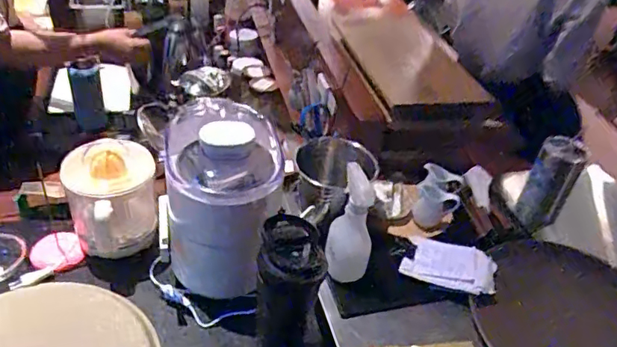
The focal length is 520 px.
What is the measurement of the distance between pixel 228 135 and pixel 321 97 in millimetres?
519

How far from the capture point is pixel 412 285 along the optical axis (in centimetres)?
90.8

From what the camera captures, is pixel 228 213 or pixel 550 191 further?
pixel 550 191

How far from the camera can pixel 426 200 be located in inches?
40.01

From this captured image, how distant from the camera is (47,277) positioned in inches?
33.15

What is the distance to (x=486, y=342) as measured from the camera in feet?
2.73

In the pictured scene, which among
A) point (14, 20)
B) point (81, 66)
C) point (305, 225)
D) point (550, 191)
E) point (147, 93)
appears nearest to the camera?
point (305, 225)

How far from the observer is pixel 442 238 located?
999 mm

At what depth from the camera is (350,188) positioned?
0.84 m

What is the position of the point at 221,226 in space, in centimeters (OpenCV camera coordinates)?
(-13.2, 8.0, 78.3)

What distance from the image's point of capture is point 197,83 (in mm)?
1312

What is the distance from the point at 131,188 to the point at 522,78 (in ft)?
2.92

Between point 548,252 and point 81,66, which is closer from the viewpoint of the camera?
point 548,252

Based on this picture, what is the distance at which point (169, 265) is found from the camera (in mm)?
840

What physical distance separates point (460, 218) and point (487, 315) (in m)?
0.21

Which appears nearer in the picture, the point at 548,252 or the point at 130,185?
the point at 130,185

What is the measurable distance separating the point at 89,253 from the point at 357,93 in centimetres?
63.2

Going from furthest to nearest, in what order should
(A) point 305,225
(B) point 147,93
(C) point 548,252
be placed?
1. (B) point 147,93
2. (C) point 548,252
3. (A) point 305,225

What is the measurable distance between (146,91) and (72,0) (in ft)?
1.58

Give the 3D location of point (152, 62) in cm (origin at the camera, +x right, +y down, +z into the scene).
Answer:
(-46.0, -32.7, 152.8)

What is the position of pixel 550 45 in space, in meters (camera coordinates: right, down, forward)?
(0.532, -0.280, 1.140)

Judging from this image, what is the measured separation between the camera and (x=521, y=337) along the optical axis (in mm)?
823

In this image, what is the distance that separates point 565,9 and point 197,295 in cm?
94.2
